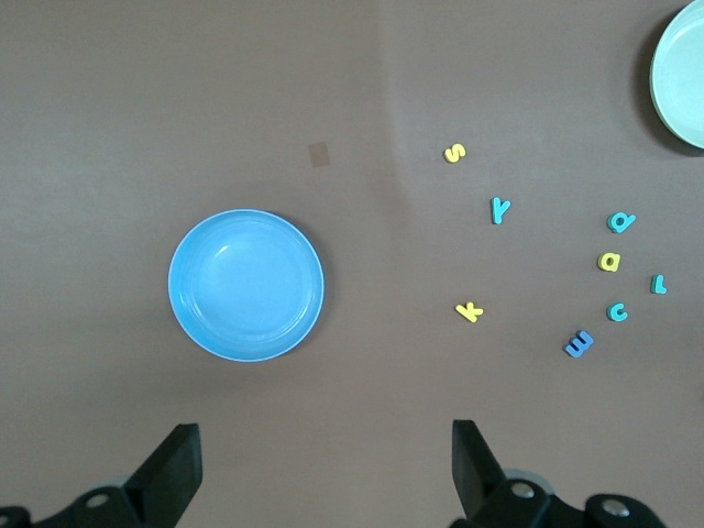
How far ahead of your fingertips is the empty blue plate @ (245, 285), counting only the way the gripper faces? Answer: 40.4 cm.
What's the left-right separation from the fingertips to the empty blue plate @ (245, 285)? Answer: 13.6 cm to the left.
